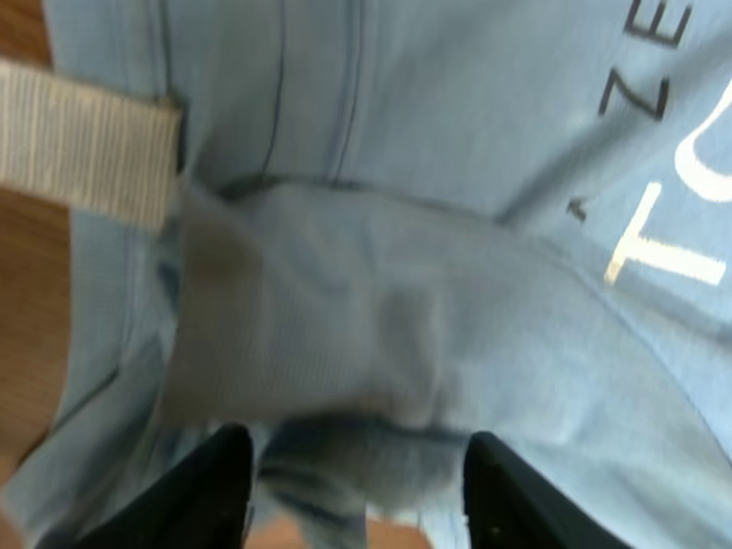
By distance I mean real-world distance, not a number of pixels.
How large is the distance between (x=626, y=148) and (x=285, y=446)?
11.5 cm

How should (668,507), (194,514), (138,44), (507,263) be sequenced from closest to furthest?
(194,514) → (138,44) → (507,263) → (668,507)

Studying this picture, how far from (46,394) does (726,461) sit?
0.195 m

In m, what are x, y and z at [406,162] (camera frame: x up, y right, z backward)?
(0.026, 0.009, -0.117)

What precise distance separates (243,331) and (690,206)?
0.117m

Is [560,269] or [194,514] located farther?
[560,269]

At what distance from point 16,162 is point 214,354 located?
2.47 inches

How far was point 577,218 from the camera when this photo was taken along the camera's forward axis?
0.124 m

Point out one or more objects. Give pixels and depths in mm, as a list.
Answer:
- grey woven label [64,138]: 108 mm

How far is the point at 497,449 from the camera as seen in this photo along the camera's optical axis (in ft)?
0.268

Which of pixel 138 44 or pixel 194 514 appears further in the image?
pixel 138 44

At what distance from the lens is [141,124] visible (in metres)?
0.109

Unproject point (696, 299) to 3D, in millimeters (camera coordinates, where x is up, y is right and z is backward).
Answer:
(-7, 89, -134)

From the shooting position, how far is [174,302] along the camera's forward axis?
12.2cm

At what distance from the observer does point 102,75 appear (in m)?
0.105

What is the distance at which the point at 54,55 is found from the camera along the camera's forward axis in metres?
0.103

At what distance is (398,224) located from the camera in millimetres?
120

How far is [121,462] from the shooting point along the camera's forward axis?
0.134m
